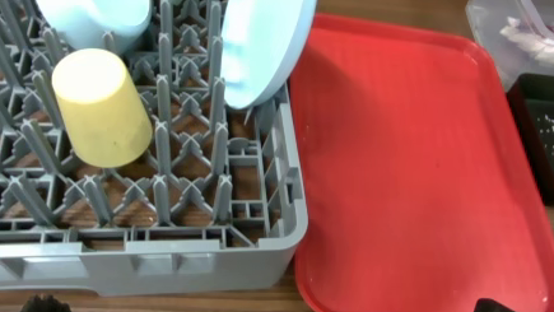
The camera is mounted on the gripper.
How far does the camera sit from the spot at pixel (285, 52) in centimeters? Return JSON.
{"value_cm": 33.9}

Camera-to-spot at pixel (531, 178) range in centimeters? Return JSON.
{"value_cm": 49.5}

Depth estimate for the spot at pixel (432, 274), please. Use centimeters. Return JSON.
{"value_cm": 42.4}

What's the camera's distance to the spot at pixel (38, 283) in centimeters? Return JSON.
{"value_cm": 32.2}

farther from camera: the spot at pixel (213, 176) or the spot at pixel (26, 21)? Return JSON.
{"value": "spot at pixel (26, 21)"}

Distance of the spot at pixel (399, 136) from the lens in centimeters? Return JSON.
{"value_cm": 50.9}

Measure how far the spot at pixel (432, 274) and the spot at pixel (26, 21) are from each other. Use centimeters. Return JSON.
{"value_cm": 53.5}

